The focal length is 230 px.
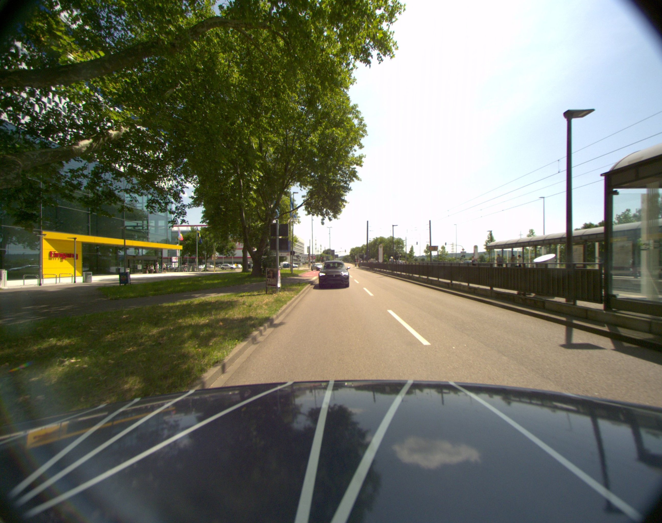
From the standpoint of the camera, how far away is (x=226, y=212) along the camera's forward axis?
20.4m

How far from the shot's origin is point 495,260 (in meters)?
25.4

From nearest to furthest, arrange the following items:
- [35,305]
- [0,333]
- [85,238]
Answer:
[0,333] → [35,305] → [85,238]

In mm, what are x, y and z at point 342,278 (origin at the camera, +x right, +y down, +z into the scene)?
(609, 855, 14031)

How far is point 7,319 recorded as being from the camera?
792 cm

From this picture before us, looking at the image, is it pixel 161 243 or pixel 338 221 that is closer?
pixel 338 221

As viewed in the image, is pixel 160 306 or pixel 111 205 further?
pixel 111 205

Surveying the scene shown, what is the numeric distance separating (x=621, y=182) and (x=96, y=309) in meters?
15.8

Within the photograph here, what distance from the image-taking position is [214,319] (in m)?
6.31

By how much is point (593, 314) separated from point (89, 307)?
16.5 meters

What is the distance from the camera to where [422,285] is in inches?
529

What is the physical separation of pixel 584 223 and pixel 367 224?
59512mm

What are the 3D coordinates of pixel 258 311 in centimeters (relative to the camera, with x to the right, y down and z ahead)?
(-235, 151, 736)

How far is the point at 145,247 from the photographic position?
38.2m

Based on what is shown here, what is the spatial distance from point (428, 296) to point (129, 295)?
1508 centimetres

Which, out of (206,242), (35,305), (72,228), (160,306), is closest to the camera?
(160,306)

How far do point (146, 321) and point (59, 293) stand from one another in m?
15.2

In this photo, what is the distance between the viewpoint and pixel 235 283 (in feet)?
54.7

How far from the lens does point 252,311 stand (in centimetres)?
729

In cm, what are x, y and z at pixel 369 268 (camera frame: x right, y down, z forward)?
(597, 65, 3771)

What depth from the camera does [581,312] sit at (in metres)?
5.34

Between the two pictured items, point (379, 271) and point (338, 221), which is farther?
point (379, 271)

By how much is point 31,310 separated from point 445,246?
279 ft
